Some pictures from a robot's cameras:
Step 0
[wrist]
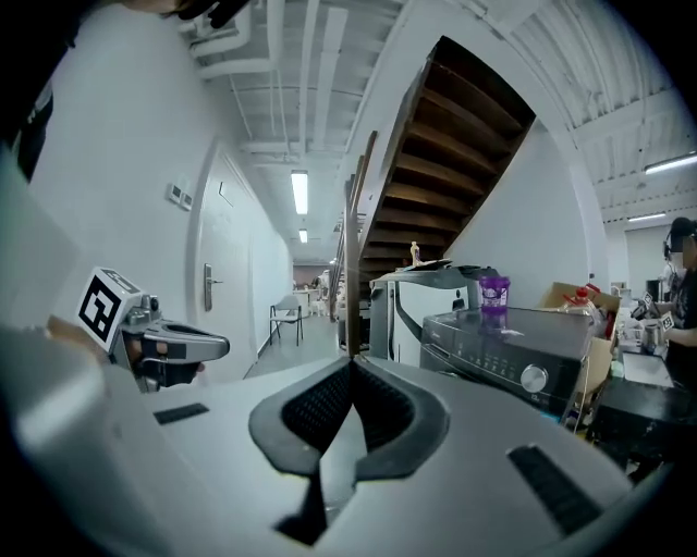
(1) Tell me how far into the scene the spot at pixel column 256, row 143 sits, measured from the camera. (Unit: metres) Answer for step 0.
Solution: 1.20 m
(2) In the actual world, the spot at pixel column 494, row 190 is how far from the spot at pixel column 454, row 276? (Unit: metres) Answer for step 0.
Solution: 1.33 m
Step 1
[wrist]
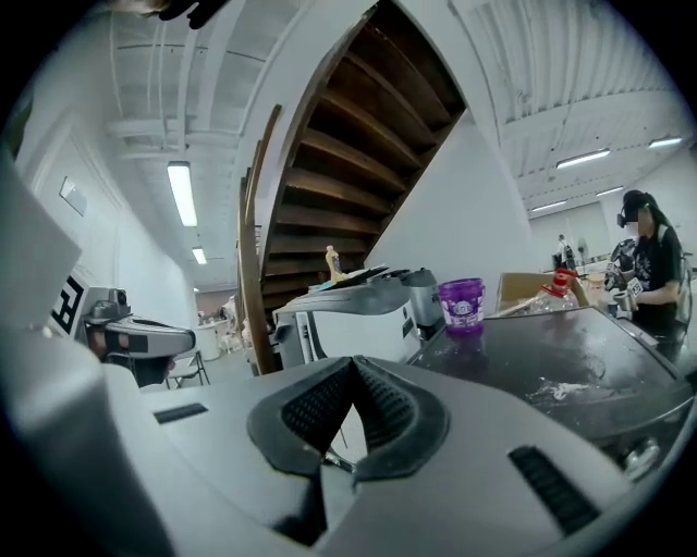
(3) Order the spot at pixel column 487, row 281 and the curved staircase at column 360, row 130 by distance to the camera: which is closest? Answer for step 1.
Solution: the curved staircase at column 360, row 130
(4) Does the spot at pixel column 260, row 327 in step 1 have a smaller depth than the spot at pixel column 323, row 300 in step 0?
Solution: yes
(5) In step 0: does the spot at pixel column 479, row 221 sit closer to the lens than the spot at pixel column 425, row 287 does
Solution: no
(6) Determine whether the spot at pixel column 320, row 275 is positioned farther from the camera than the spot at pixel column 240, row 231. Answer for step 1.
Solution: yes
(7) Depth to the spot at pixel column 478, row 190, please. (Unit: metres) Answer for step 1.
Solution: 1.14 m
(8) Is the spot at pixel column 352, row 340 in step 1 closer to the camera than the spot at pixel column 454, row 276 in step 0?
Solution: yes
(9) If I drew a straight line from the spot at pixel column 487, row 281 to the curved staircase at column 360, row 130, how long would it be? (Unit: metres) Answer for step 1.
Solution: 1.54 m
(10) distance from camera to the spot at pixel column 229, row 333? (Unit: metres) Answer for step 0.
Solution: 1.25 m
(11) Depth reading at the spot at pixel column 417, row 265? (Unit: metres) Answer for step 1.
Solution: 1.59 m
